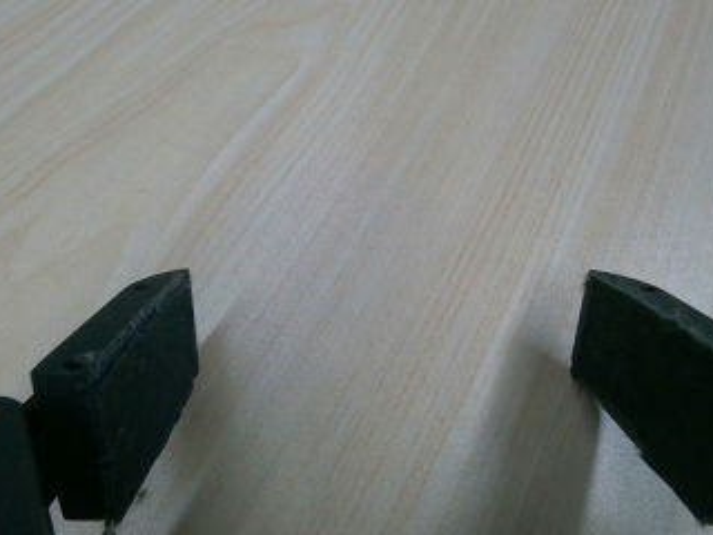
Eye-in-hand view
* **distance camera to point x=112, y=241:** 116 millimeters
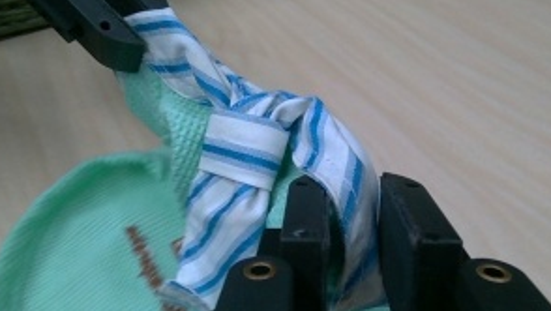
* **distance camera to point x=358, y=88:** 260 millimeters
